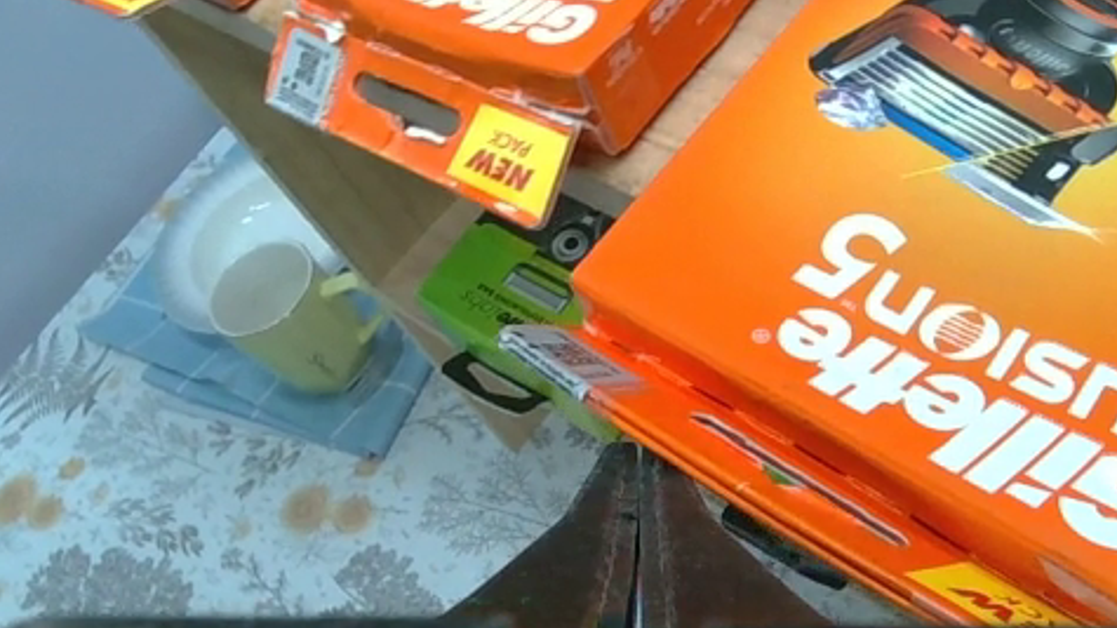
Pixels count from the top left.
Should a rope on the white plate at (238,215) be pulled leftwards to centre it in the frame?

No

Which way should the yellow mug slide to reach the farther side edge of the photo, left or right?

Right

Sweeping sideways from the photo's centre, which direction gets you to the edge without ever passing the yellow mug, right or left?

Right

